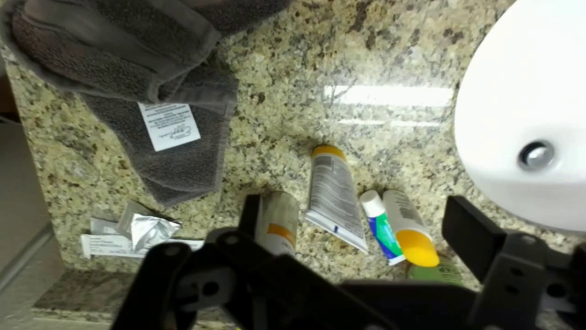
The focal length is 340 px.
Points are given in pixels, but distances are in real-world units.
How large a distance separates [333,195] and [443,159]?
179mm

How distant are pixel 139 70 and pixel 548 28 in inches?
15.57

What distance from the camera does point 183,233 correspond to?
0.478 meters

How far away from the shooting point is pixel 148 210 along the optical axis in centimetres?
46.2

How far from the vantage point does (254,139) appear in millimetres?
413

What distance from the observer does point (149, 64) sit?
0.945 feet

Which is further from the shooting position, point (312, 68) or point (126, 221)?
point (126, 221)

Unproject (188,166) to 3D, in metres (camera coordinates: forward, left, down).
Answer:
(0.367, 0.113, -0.001)

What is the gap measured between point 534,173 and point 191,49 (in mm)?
415

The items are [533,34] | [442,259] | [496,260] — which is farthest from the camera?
[442,259]

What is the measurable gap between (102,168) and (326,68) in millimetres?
319

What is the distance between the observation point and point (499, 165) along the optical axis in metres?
0.404

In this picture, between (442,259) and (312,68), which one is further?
(442,259)

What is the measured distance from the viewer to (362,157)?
0.412 metres

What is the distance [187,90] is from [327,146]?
0.172 m

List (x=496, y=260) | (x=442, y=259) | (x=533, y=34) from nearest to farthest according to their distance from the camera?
(x=496, y=260) → (x=533, y=34) → (x=442, y=259)

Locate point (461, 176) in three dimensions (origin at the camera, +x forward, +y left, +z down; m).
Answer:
(0.413, -0.207, 0.012)

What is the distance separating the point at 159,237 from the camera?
464mm

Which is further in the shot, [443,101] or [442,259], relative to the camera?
[442,259]

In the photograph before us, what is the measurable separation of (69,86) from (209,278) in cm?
26.6

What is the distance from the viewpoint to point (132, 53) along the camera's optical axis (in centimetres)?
29.7

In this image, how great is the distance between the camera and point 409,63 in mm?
365

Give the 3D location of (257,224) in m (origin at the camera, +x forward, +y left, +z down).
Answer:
(0.129, 0.014, 0.022)
